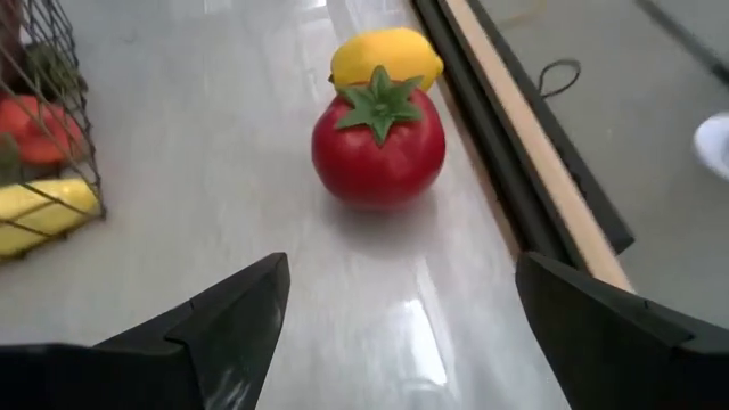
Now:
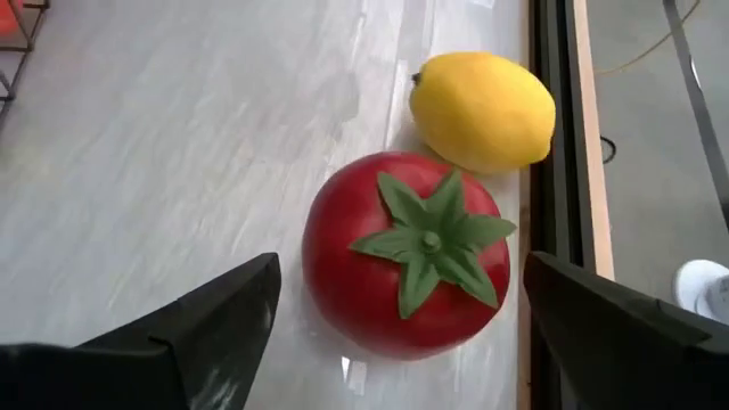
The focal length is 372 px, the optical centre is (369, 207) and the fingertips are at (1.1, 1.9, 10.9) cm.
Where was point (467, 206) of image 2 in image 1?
[391, 79]
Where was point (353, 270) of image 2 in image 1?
[341, 140]
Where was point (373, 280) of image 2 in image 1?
[354, 139]
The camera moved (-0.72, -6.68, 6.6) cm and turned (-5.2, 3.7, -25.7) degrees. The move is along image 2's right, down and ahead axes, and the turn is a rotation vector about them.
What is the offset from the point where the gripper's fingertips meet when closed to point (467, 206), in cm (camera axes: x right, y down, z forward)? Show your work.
Match in image 1: (391, 79)
Lens distortion: small
With the camera's turn undone = (391, 79) rotated by (5.2, -3.7, 25.7) degrees = (430, 60)
Disparity in y = 60 - 206 = -146 px
Pixels from centre = 60 - 207 = -147 px
Depth = (focal length * move down - pixels from centre * move ahead) / disparity = (372 * (-6.68) - (-147) * 6.6) / (-146) = (-2484.96 - (-970.2)) / (-146) = -1514.76 / (-146) = 10.4 cm
Right of the camera = (x - centre x) * depth / focal length = (467 - 369) * 10.4 / 372 = 2.7 cm
Down from the camera = (y - centre y) * depth / focal length = (206 - 207) * 10.4 / 372 = 0.0 cm
Offset = (right, down, depth) - fingertips = (2.7, 0.0, 10.4) - (1.1, 1.9, 10.9) = (1.6, -1.9, -0.5) cm
Between the fingers? no
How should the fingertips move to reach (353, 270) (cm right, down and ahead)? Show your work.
Match in image 1: (341, 140)
Lens distortion: small
With the camera's turn undone = (341, 140) rotated by (5.2, -3.7, 25.7) degrees = (357, 94)
Disparity in y = 94 - 270 = -176 px
Pixels from centre = 94 - 207 = -113 px
Depth = (focal length * move down - pixels from centre * move ahead) / disparity = (372 * (-6.68) - (-113) * 6.6) / (-176) = (-2484.96 - (-745.8)) / (-176) = -1739.16 / (-176) = 9.9 cm
Right of the camera = (x - centre x) * depth / focal length = (353 - 369) * 9.9 / 372 = -0.4 cm
Down from the camera = (y - centre y) * depth / focal length = (270 - 207) * 9.9 / 372 = 1.7 cm
Offset = (right, down, depth) - fingertips = (-0.4, 1.7, 9.9) - (1.1, 1.9, 10.9) = (-1.5, -0.2, -1.0) cm
Between the fingers? yes
